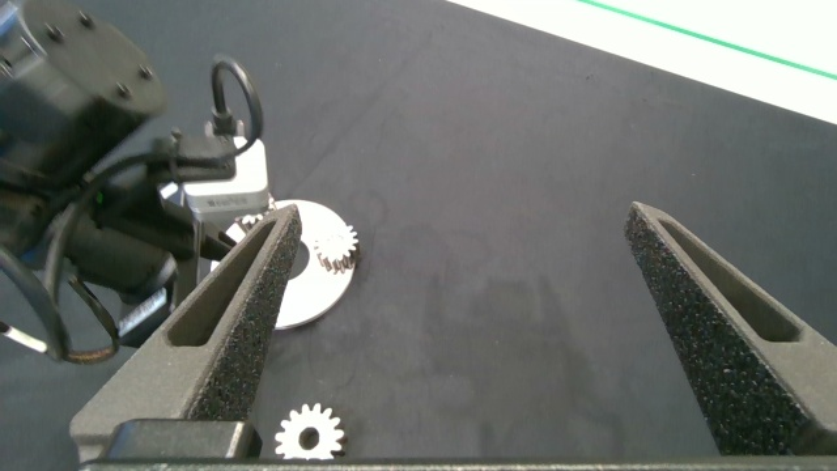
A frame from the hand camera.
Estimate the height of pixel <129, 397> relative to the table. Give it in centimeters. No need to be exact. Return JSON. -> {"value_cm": 31}
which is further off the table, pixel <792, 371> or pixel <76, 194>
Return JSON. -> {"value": "pixel <792, 371>"}
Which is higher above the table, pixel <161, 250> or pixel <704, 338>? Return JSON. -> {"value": "pixel <704, 338>"}
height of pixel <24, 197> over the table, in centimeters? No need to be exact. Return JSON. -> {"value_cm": 22}
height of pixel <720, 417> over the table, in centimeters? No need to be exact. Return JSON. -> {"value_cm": 30}
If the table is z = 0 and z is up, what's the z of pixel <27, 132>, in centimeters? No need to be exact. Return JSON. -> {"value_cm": 25}
